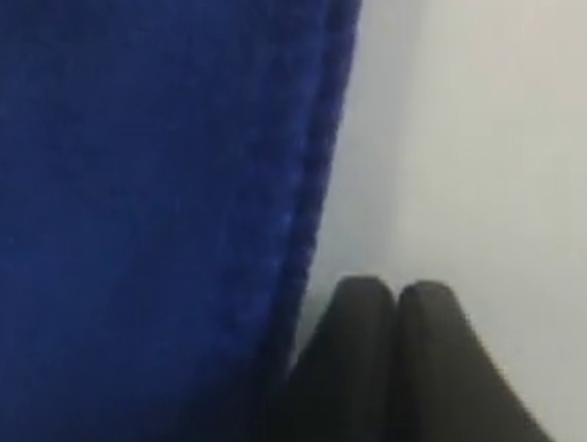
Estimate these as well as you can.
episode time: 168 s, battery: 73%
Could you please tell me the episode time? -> The episode time is 168 s.
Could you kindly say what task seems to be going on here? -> Handling a piece of fabric
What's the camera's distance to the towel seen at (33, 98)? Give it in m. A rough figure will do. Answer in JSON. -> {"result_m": 0.12}
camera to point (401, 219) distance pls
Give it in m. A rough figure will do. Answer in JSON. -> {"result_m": 0.13}
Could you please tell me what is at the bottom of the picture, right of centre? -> Dark gripper fingers
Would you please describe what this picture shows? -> A dark gripper is close to the hemmed edge of a blue cloth lying on a plain white surface.
